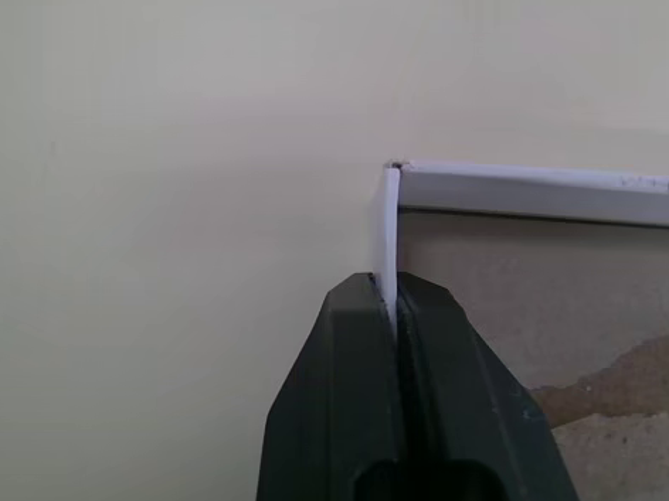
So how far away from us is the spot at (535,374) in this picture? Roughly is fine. 4 inches
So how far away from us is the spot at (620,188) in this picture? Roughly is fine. 4 inches
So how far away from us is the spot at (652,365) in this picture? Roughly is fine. 4 inches
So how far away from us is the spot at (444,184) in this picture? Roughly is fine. 4 inches
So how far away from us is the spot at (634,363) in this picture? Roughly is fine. 4 inches
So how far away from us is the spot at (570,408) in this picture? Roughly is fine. 4 inches
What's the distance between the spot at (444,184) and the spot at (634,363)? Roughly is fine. 2 inches
